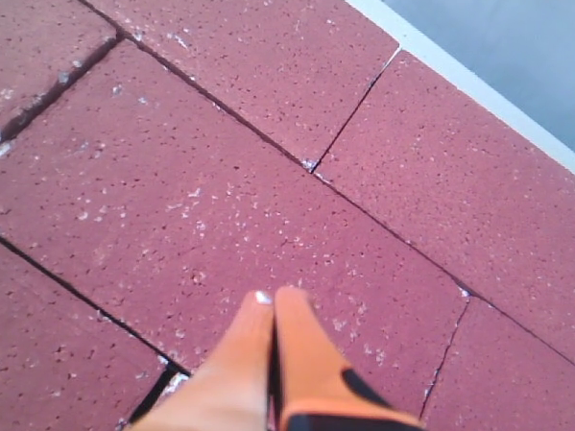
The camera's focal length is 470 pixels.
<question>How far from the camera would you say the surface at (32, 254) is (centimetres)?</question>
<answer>approximately 20.6 centimetres</answer>
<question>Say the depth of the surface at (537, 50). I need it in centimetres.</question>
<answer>approximately 39.6 centimetres</answer>
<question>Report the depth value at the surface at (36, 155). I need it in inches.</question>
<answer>approximately 8.6 inches</answer>
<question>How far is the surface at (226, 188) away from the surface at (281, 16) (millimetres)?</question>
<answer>approximately 117 millimetres</answer>
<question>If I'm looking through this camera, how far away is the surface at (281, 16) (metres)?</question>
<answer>approximately 0.283 metres</answer>
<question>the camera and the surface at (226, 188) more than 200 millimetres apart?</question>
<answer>yes</answer>
